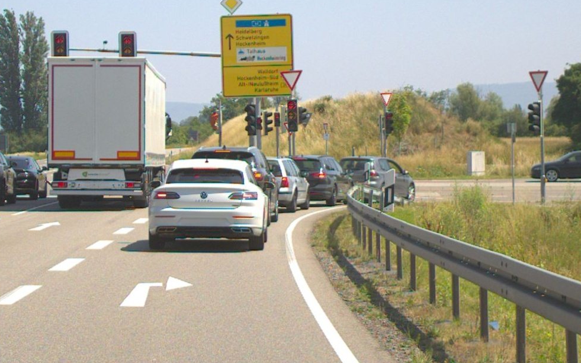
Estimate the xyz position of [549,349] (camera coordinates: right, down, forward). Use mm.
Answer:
(2038, 1311, 16075)

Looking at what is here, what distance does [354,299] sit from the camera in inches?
837

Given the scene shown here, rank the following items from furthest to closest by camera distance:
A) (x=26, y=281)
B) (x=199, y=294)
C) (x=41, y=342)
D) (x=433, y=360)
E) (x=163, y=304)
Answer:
(x=26, y=281), (x=199, y=294), (x=163, y=304), (x=41, y=342), (x=433, y=360)

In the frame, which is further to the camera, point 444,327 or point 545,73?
point 545,73

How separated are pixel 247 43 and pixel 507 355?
5931cm

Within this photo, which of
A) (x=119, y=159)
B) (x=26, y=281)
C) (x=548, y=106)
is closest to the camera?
(x=26, y=281)

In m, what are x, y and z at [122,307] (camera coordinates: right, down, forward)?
(-1.65, 1.23, 19.92)

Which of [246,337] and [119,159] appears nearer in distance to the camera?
[246,337]

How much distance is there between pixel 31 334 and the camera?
1685 cm

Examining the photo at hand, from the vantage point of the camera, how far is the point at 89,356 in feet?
49.8

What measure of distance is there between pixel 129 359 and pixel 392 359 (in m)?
1.97

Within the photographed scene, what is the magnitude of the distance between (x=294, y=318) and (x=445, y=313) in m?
1.58

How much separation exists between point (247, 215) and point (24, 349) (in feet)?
50.2

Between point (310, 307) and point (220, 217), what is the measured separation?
11.0m

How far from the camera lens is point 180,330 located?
1736 cm

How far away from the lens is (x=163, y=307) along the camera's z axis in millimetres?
19991

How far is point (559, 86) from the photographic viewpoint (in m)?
68.9

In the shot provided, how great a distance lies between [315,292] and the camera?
2222 cm

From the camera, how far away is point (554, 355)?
15558 millimetres

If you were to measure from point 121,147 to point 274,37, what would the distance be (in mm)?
22571

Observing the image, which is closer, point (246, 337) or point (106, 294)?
point (246, 337)

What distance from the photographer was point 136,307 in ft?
65.2

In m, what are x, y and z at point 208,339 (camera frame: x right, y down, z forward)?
(-0.67, 1.28, 16.50)
